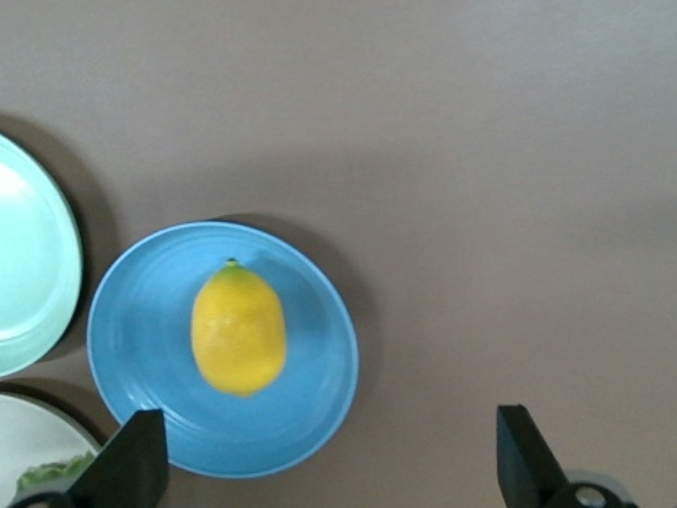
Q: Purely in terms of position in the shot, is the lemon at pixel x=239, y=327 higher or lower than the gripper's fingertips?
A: Higher.
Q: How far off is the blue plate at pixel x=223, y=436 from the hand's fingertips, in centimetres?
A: Around 30.2 cm.
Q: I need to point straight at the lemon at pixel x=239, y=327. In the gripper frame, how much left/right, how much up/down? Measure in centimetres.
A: 7.0 cm left, then 3.6 cm down.
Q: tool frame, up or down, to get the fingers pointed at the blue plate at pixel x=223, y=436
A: Down.
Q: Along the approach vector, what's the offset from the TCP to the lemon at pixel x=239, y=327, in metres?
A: Around 0.188 m.
